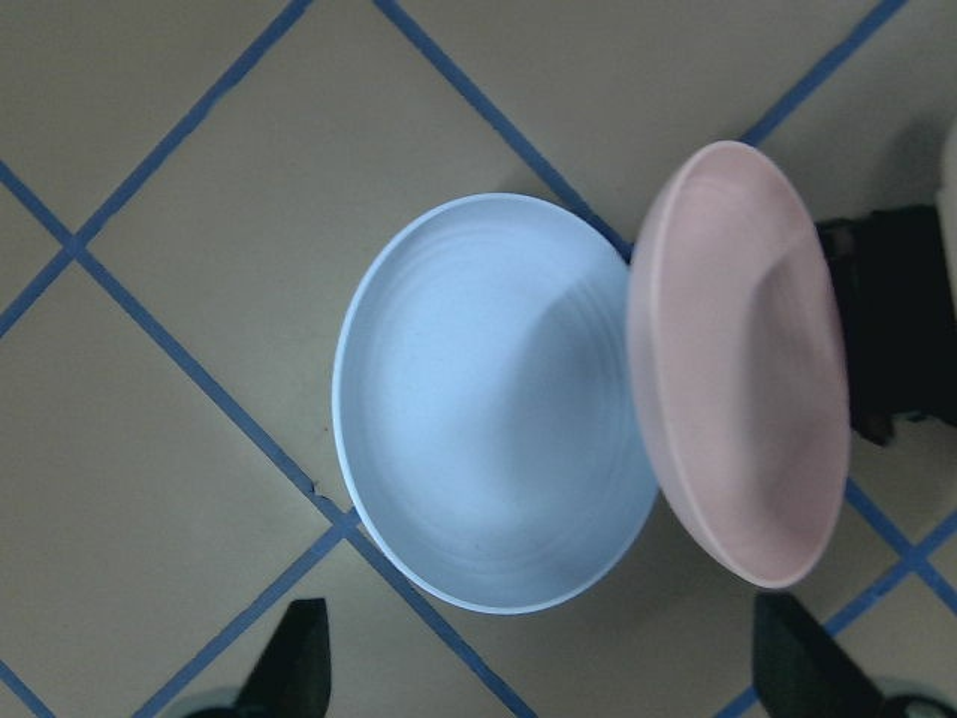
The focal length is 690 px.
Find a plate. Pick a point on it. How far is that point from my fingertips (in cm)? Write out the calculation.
Where the fingertips would meet: pixel (536, 610), depth ≈ 16.0 cm
Plate: pixel (497, 470), depth ≈ 37.4 cm
Ahead = object depth - fingertip depth = 37.4 - 16.0 = 21.4 cm
Right of the fingertips ≈ -0.5 cm
Down from the fingertips ≈ 0.1 cm
Straight-line distance = sqrt(ahead^2 + right^2 + down^2) = sqrt(21.4^2 + (-0.5)^2 + 0.1^2) = 21.4 cm
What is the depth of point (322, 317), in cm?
41.7
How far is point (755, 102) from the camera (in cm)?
39.0
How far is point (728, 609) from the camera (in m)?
0.419
